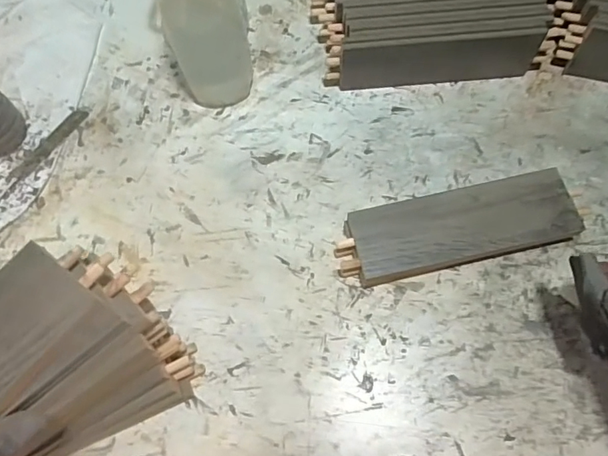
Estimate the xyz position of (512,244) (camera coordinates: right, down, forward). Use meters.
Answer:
(0.186, 0.015, 0.438)

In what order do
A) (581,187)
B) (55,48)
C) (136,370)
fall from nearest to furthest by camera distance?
1. (136,370)
2. (581,187)
3. (55,48)

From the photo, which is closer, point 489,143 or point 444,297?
point 444,297

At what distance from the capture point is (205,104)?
0.545 m

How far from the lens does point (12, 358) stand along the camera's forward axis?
297mm

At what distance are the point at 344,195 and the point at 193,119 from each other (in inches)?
7.44

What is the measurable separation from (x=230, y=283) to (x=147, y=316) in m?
0.131

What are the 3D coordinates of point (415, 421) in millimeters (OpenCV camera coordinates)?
(94, 163, 414)

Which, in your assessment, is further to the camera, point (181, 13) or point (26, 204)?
point (26, 204)

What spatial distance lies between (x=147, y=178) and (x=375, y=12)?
29.3 centimetres

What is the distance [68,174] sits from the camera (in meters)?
0.522

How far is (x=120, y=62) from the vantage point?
578 mm

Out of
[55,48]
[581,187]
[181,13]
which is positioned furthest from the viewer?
[55,48]

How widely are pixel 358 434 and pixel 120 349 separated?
0.209 meters

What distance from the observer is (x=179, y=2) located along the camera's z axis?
0.419 m

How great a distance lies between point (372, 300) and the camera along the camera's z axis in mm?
457

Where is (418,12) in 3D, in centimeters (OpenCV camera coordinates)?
(11.7, -22.2, 50.5)

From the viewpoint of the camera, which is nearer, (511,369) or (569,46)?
(511,369)

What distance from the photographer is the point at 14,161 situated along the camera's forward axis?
0.527 metres

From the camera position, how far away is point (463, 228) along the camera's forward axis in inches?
17.54

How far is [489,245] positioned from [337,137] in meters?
0.193

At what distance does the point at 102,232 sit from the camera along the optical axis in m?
0.497

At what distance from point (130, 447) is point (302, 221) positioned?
0.253 metres
